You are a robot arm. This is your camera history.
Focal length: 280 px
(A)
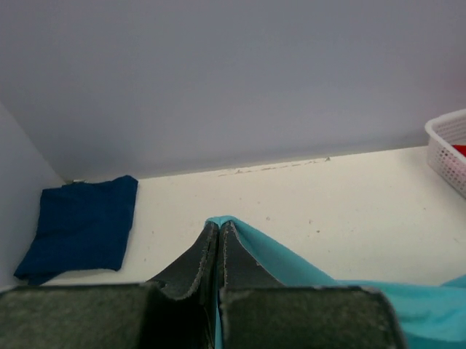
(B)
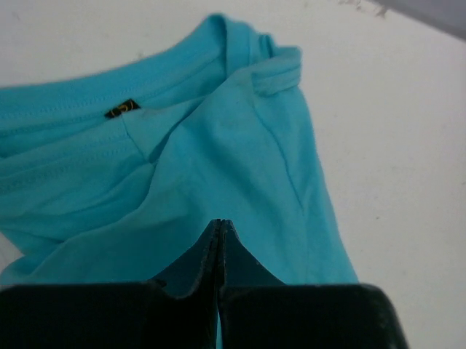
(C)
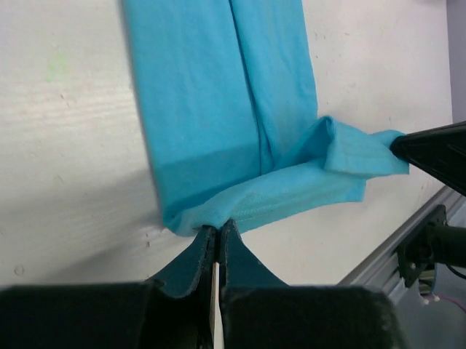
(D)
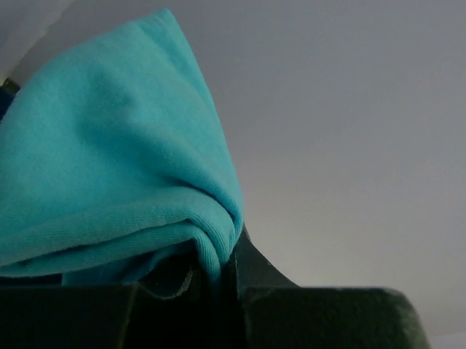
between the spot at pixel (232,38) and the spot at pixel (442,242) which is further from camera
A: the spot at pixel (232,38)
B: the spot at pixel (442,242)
B: the spot at pixel (442,242)
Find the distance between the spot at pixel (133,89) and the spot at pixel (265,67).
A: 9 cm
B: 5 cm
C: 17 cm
C: 17 cm
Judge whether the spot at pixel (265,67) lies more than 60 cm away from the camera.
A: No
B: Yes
A: No
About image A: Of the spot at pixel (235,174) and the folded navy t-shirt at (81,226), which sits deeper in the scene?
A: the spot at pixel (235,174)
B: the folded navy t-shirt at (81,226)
A: the spot at pixel (235,174)
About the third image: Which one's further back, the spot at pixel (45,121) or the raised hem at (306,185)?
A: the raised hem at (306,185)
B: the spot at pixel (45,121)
A: the raised hem at (306,185)
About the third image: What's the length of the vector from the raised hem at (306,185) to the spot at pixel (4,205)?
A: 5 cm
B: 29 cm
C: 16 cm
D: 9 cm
C: 16 cm
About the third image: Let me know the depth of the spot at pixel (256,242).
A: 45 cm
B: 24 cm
B: 24 cm
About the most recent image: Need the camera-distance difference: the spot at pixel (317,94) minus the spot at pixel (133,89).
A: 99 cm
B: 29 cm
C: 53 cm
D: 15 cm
D: 15 cm
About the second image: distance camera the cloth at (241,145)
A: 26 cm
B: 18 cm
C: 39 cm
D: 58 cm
B: 18 cm
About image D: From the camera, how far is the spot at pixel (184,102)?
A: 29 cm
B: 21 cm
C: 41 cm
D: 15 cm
D: 15 cm
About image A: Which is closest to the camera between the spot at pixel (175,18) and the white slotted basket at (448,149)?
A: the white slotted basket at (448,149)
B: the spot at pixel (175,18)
B: the spot at pixel (175,18)
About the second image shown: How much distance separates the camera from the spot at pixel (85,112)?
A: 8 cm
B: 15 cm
B: 15 cm
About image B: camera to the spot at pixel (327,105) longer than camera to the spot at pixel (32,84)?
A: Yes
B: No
A: Yes
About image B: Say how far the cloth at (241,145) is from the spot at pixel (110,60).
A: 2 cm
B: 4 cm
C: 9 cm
C: 9 cm
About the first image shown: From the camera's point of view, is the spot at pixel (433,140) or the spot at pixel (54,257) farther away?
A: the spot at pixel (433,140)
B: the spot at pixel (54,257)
A: the spot at pixel (433,140)
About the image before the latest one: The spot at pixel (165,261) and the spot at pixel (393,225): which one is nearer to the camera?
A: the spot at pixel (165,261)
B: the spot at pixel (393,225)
A: the spot at pixel (165,261)
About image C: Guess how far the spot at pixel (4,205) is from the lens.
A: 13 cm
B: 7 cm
A: 13 cm
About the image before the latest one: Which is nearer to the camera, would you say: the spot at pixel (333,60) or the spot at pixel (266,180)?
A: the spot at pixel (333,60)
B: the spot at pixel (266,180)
B: the spot at pixel (266,180)
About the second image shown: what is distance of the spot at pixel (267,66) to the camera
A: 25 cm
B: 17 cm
B: 17 cm
